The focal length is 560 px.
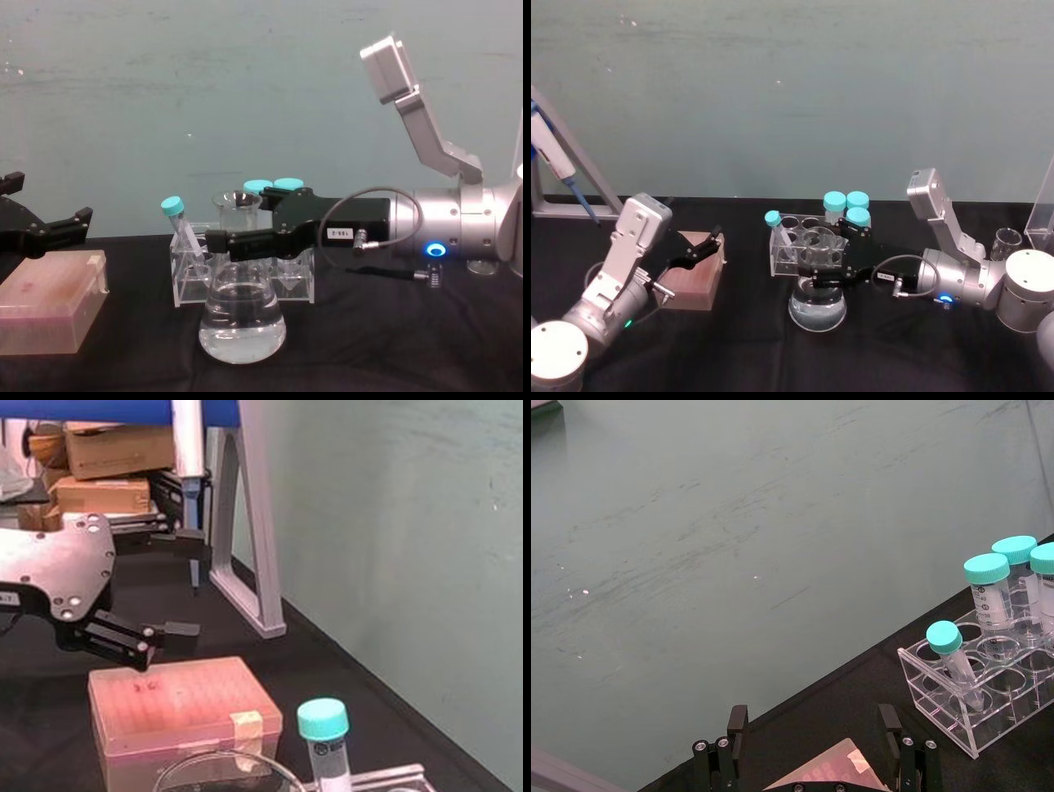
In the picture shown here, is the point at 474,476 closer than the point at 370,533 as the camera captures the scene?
Yes

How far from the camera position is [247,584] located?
0.690m

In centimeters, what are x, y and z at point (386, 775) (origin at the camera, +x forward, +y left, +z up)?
(28.7, -6.3, -9.3)

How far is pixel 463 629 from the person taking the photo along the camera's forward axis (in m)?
0.914

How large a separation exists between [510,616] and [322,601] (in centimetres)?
50.9

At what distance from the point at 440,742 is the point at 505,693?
0.468 metres

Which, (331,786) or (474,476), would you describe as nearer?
(331,786)

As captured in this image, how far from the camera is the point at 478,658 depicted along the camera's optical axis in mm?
890

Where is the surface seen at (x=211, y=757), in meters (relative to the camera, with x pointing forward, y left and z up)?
(0.166, 0.015, -0.049)

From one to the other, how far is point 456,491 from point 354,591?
1.075ft

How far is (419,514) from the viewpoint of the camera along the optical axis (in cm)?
97.9

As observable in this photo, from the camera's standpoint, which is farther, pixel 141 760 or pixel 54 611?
pixel 141 760

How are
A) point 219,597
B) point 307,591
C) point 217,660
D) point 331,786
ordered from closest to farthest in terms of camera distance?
point 331,786 → point 217,660 → point 219,597 → point 307,591

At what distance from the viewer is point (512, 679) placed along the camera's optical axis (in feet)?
2.748

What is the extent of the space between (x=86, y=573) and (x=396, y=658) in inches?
34.13

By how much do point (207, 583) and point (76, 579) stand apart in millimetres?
405

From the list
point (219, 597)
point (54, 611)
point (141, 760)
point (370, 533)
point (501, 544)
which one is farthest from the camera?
point (370, 533)

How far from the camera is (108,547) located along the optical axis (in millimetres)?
307

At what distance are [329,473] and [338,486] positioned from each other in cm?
4.6

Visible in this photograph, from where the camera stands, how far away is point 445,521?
3.042 ft

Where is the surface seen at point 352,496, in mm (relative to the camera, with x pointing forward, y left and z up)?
(1147, -179, 199)

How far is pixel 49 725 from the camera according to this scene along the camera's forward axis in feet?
1.307

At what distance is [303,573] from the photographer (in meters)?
1.357
